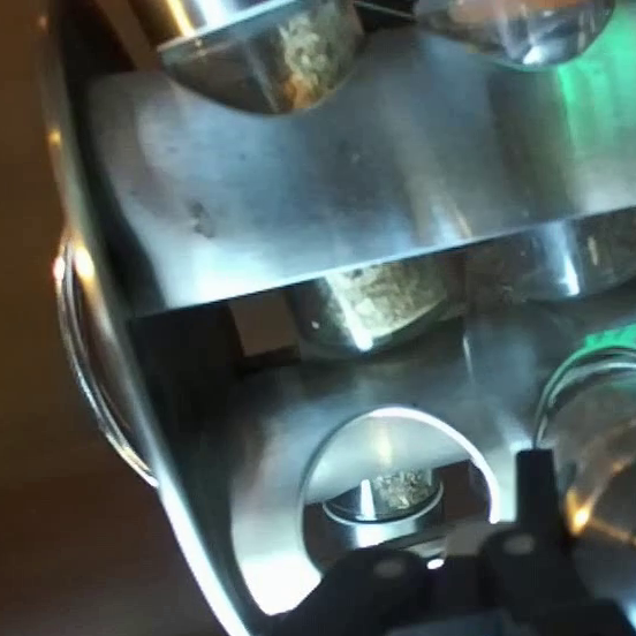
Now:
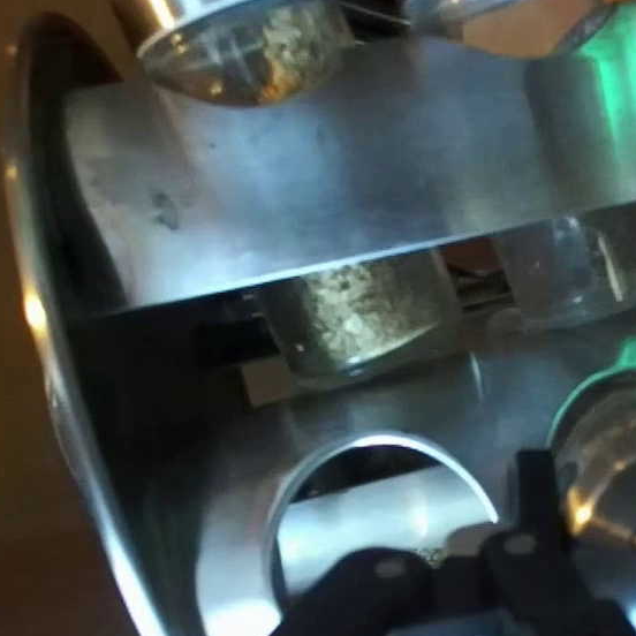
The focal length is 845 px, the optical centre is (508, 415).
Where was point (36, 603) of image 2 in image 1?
[47, 540]
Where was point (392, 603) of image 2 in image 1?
on the gripper
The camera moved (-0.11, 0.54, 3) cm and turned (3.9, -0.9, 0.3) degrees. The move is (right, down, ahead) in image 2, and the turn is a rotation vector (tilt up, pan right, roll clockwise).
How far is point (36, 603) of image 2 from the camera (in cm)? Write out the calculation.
Same point in image 1: (47, 540)
Lens distortion: small
With the camera's turn undone = (47, 540) rotated by (-3.9, 0.9, -0.3) degrees = (59, 601)
Shift in x = 59 - 36 = 23 px
Pixels from centre = 59 - 508 = -449 px
Depth = (focal length * move right - pixels from centre * move ahead) / shift = (845 * (-0.11) - (-449) * 3) / 23 = (-92.95 - (-1347)) / 23 = 1254.05 / 23 = 54.5 cm
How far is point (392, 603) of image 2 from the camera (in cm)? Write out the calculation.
Same point in image 1: it moves with the camera, so can't triangulate
Depth ≈ 11.1 cm
